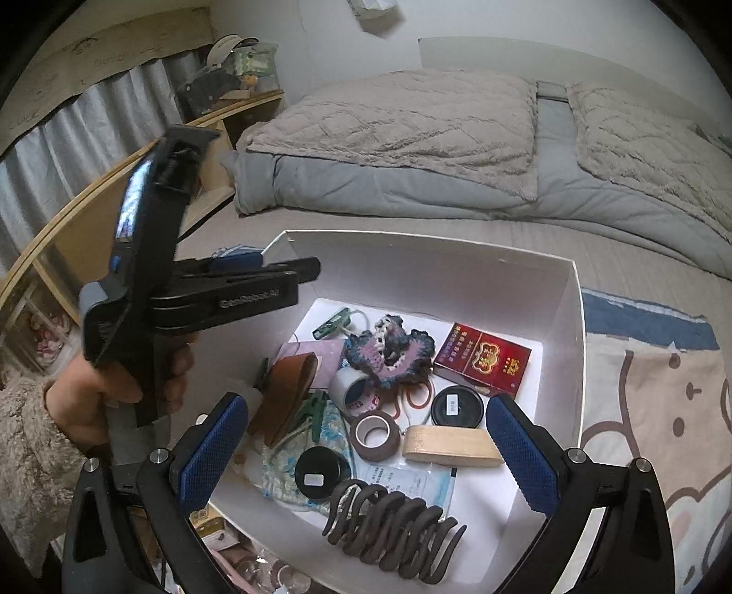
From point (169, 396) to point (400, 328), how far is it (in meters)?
0.23

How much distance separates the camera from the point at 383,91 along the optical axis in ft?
1.85

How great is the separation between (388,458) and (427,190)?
480 millimetres

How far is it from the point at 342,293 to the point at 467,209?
322 mm

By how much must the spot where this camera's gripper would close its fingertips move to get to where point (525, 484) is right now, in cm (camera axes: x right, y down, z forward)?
(5.0, 1.9, -6.1)

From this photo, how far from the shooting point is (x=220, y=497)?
150 millimetres

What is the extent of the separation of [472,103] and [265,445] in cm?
72.6

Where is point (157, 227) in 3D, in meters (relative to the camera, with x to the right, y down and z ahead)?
(-0.094, -0.039, 0.096)

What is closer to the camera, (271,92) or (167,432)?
(167,432)

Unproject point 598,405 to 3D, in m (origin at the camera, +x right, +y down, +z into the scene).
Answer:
(0.233, 0.093, 0.204)

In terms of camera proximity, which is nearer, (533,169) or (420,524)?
(420,524)

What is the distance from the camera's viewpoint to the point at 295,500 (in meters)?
0.21

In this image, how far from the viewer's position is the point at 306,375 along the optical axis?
0.28m

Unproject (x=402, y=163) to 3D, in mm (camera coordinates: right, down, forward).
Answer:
(71, -310, 519)

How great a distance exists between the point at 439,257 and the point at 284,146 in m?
0.55

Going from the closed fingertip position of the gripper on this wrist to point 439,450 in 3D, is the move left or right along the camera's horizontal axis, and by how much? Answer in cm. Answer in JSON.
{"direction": "right", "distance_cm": 5.3}

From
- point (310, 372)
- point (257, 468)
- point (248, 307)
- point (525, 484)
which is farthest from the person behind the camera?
point (310, 372)

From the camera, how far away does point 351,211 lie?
587 mm

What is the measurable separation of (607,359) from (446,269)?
0.21 meters

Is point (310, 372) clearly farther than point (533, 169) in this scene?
No

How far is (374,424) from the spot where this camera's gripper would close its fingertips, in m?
0.12

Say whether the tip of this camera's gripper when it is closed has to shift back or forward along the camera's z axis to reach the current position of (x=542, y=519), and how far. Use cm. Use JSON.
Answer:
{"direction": "back", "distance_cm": 2.3}

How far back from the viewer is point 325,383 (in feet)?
0.90

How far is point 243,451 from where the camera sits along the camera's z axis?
240 mm

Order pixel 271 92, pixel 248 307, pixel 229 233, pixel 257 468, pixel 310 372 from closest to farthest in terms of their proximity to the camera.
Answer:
pixel 248 307, pixel 257 468, pixel 310 372, pixel 229 233, pixel 271 92

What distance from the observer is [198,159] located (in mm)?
103

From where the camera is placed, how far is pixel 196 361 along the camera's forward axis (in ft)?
0.77
